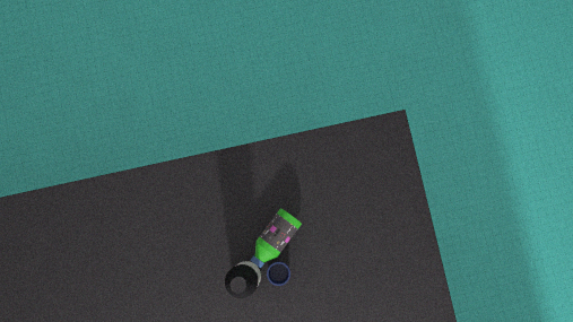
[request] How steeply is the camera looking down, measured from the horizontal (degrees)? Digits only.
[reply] 81
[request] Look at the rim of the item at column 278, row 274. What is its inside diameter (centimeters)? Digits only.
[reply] 5
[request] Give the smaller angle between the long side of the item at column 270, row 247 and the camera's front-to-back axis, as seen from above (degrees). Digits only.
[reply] 34
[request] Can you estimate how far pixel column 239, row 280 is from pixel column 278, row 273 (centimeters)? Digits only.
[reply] 22
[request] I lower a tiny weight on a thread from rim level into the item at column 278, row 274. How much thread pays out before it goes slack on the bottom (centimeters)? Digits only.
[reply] 4
